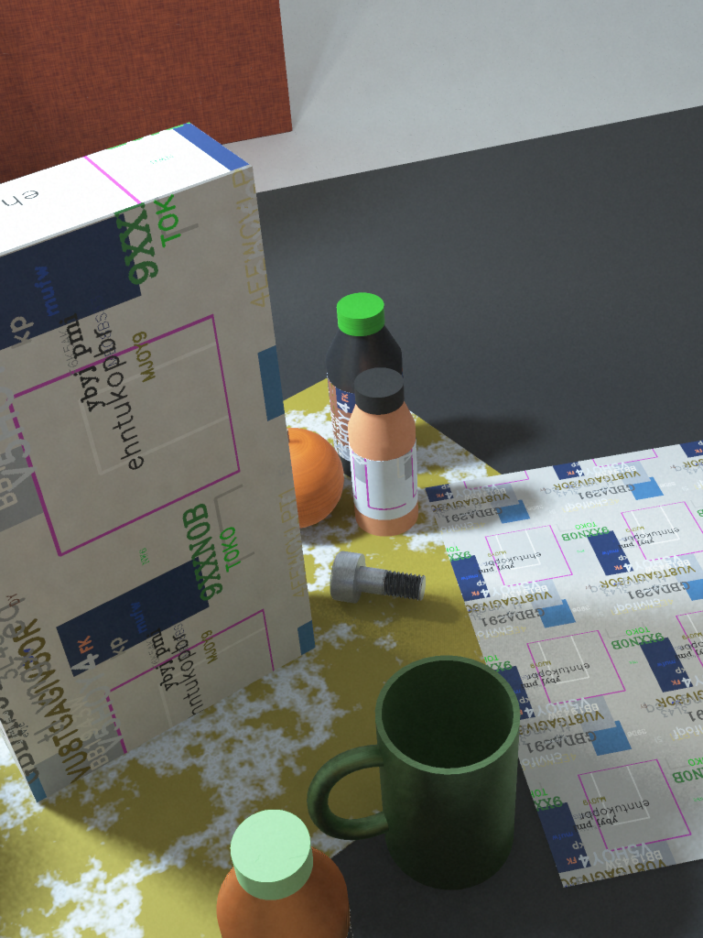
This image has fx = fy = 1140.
Q: Which has more distance from the camera: the bottle seen at (383, 454) or the spot at pixel (323, 388)?
A: Probably the spot at pixel (323, 388).
Q: Looking at this photo, what's the depth of the mug seen at (427, 802)?
A: The mug seen at (427, 802) sits about 507 millimeters away.
Q: Need depth of the bolt seen at (370, 580) from the camera.
A: 684 millimeters, roughly.
Q: What distance separates the spot at pixel (390, 502) from the camera?
A: Roughly 721 millimeters from the viewpoint.
